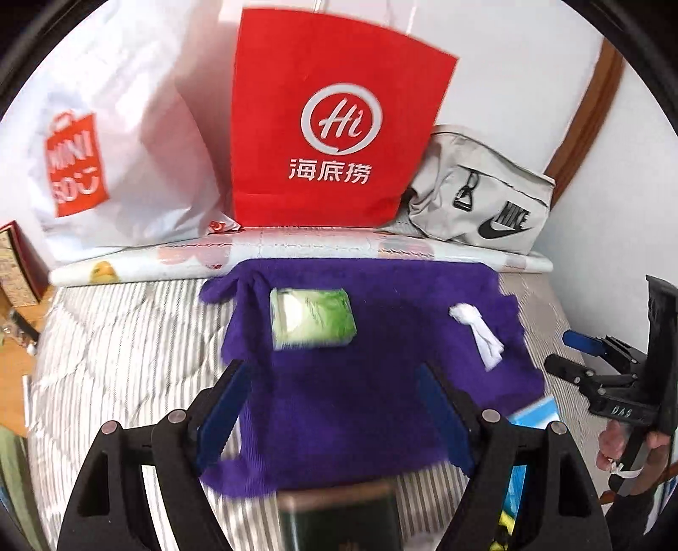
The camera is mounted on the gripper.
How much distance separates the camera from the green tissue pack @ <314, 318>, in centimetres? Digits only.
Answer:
23.2
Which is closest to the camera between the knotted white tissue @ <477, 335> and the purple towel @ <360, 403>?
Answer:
purple towel
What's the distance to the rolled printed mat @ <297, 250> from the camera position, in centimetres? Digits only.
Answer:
26.7
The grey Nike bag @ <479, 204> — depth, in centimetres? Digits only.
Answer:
33.0
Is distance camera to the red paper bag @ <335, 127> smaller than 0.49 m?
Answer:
yes
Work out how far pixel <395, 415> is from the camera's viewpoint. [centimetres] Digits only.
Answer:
21.9
